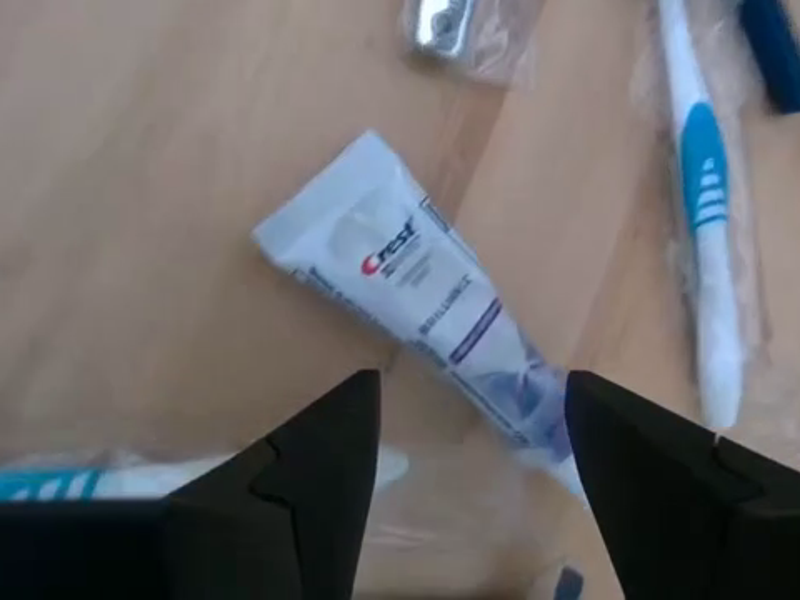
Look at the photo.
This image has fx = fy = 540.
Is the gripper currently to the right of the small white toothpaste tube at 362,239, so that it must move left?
Yes.
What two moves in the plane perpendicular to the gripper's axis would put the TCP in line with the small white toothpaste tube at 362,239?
Left: 0.023 meters / up: 0.030 meters.
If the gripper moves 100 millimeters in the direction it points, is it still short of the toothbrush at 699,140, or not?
No.
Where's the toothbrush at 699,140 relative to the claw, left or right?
Right.
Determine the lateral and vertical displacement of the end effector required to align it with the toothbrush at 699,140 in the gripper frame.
Right: 0.063 meters / up: 0.048 meters.
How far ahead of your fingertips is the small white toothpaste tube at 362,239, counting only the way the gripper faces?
0.012 meters.
